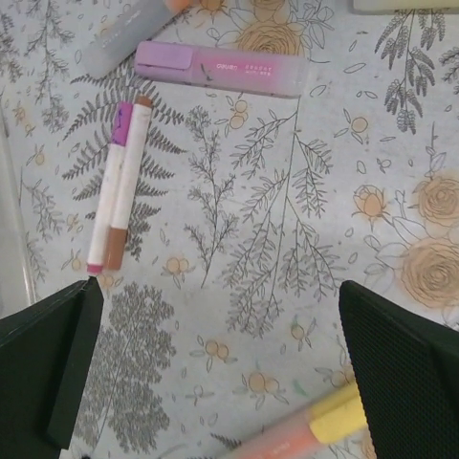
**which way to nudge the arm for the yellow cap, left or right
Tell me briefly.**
Going by the photo, right.

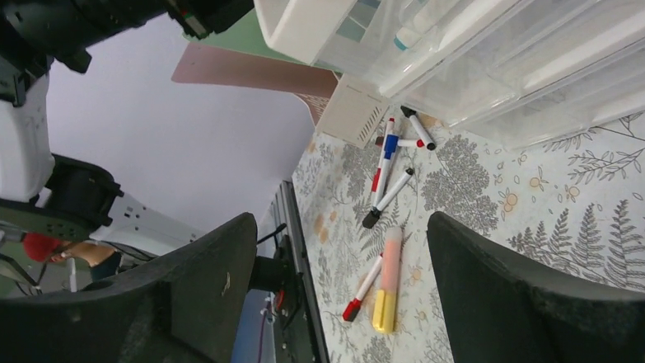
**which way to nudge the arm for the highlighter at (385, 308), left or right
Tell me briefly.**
Going by the photo, right.

